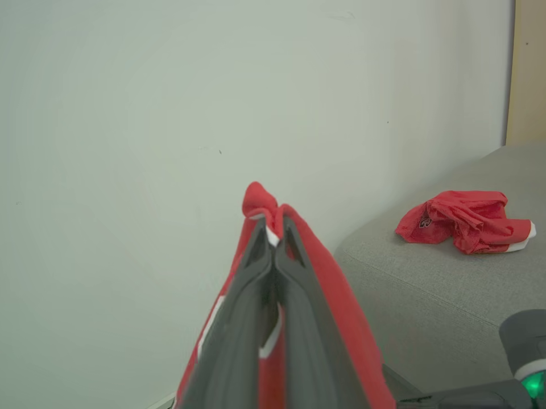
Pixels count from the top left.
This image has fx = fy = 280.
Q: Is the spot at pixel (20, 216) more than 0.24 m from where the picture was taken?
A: Yes
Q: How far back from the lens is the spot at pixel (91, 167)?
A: 0.489 m.
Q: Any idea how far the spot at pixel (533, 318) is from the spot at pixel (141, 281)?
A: That's roughly 0.605 m.
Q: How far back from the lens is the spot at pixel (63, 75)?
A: It's about 0.443 m away.
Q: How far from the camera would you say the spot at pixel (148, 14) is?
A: Somewhere near 0.492 m.
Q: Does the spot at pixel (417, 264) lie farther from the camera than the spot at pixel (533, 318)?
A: Yes
